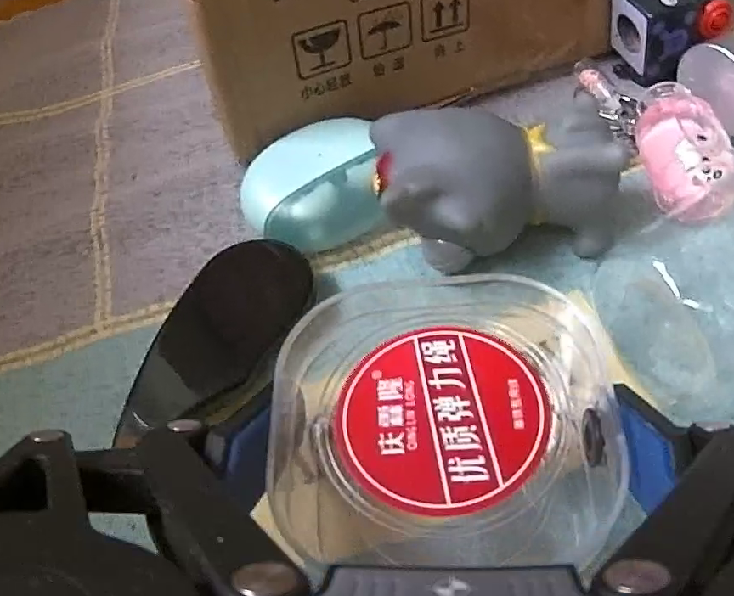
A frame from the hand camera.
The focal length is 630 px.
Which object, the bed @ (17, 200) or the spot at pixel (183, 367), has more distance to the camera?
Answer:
the bed @ (17, 200)
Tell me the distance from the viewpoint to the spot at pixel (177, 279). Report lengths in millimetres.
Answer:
207 millimetres
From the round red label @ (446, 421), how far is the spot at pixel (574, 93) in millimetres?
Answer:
179 millimetres
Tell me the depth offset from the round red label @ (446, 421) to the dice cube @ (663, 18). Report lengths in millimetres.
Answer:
89 millimetres
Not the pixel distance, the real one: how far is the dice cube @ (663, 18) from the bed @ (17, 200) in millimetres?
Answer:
275 millimetres
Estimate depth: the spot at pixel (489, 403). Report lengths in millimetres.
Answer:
121 millimetres
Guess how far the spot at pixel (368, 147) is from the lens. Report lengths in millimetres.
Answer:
200 millimetres
